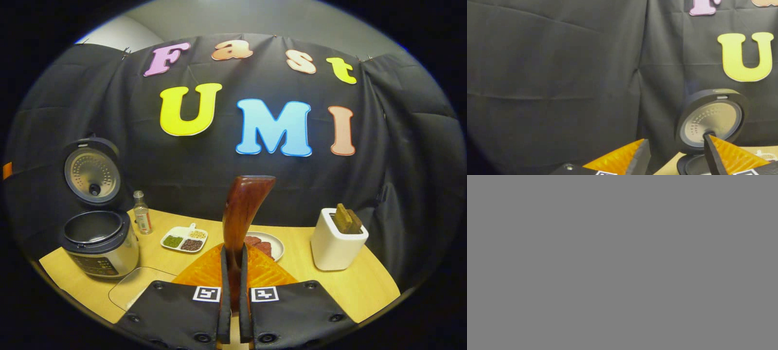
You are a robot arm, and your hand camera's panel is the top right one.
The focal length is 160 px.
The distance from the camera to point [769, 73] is 21.0 inches.
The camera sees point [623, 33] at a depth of 37.5 inches.
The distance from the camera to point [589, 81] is 31.7 inches.
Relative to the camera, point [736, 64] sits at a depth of 25.6 inches.
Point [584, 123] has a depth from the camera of 30.7 inches.
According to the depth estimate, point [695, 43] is 32.0 inches from the camera.
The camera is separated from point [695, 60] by 32.0 inches.
